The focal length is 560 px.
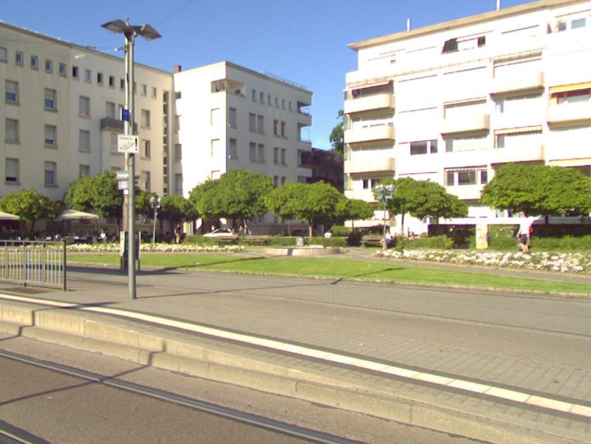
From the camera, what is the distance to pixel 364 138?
5320cm

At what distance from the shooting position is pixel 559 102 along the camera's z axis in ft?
157

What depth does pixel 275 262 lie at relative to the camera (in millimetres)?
21675

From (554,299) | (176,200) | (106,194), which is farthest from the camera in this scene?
(176,200)

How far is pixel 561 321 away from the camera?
948cm

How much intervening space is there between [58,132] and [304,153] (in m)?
34.4

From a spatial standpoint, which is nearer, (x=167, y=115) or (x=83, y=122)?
(x=83, y=122)

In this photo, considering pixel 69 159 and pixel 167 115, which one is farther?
pixel 167 115

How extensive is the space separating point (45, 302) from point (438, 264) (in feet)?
49.9

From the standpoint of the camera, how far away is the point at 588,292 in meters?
13.2

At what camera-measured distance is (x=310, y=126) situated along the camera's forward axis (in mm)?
74155

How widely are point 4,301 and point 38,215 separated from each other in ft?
111

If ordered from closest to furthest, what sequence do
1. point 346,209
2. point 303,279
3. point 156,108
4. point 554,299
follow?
point 554,299 < point 303,279 < point 346,209 < point 156,108

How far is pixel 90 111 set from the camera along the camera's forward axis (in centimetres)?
5208

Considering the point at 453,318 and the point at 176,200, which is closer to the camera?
the point at 453,318

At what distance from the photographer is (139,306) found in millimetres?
8477

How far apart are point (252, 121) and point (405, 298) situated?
53.4m

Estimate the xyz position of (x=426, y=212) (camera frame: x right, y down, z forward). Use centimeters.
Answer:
(810, -62, 3788)

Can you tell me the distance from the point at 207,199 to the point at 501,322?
35.0 meters

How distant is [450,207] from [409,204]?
10.2ft

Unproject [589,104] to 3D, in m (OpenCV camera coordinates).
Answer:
(20.86, -8.30, 45.08)

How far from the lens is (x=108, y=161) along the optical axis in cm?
5299

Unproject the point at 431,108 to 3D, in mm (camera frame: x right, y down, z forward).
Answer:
(11536, -9620, 51781)
